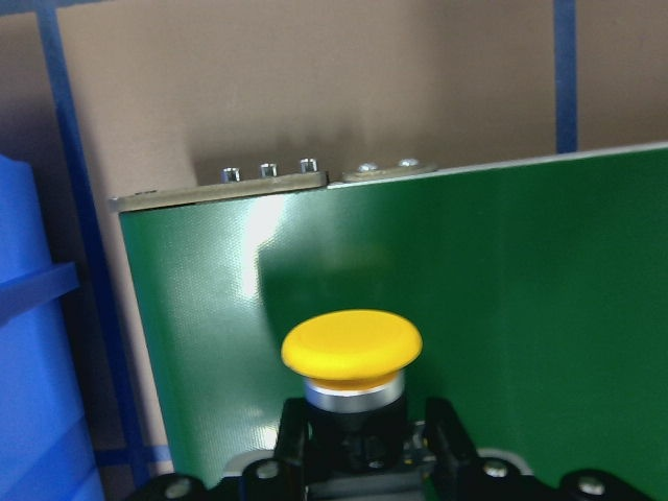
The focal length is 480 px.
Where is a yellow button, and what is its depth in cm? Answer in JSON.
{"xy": [358, 347], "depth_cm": 13.8}
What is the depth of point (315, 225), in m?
0.175
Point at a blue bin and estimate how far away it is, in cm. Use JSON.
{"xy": [47, 459], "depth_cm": 23.0}
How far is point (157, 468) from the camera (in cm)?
27.4
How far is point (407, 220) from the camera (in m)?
0.174
